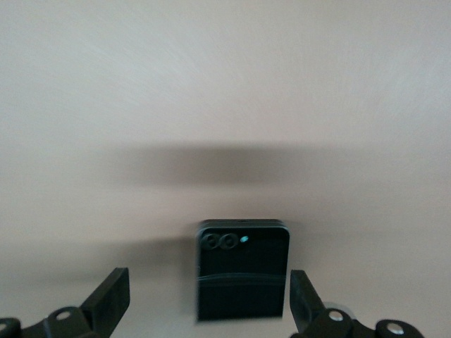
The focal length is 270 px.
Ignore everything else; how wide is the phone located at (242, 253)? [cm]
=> About 7.0 cm across.
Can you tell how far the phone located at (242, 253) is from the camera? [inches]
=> The phone located at (242, 253) sits about 8.2 in away.
